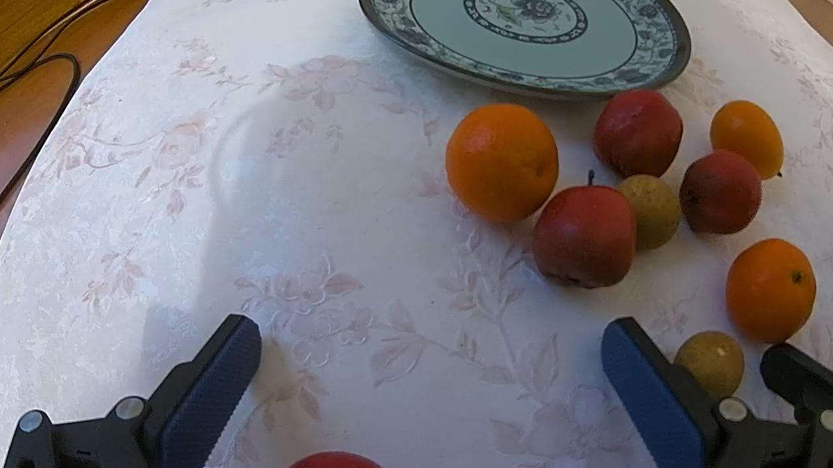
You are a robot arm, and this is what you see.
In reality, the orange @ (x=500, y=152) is 1.3 inches wide.
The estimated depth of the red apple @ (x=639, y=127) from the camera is 4.9 inches.
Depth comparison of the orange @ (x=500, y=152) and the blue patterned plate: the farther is the blue patterned plate.
